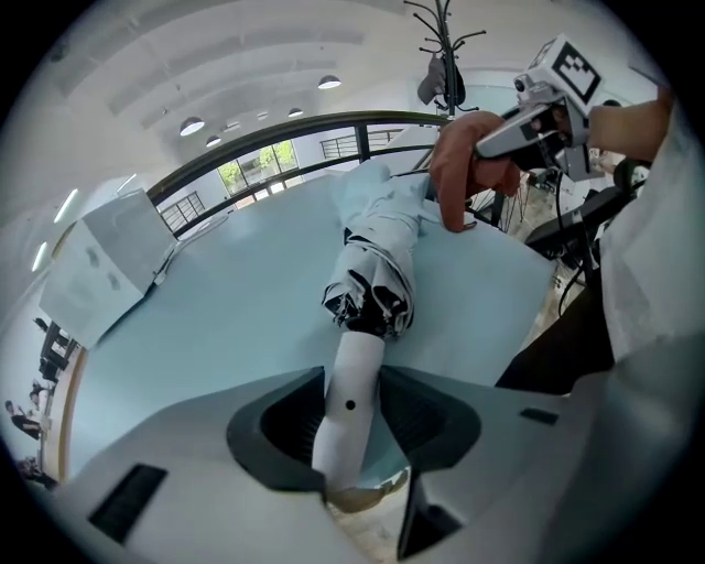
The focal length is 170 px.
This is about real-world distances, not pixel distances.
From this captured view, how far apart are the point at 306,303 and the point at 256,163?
6.41 m

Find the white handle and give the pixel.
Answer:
(350, 413)

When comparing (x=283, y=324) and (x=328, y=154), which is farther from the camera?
(x=328, y=154)

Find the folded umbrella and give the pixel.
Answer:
(380, 259)

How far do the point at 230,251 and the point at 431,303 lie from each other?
36.5 centimetres

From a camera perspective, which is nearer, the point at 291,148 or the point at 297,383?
the point at 297,383

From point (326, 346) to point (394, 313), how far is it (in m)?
0.07

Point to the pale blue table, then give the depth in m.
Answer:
[221, 321], 0.171 m

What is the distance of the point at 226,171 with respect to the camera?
4070mm

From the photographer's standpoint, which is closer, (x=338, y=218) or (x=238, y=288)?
(x=238, y=288)

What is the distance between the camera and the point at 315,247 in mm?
243

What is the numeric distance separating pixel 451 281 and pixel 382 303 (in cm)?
10.7

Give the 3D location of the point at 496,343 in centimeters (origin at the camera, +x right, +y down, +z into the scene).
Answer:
(12.3, 5.0, 10.9)

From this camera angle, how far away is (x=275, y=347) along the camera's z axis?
140 mm

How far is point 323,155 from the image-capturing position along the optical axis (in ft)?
16.12

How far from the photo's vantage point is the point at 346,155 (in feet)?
2.54

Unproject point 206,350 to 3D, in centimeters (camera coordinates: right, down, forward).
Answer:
(-16.0, 7.4, 14.4)

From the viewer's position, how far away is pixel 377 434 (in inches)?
3.46

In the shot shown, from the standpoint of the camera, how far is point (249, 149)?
0.52 m

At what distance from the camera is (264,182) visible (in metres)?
0.65
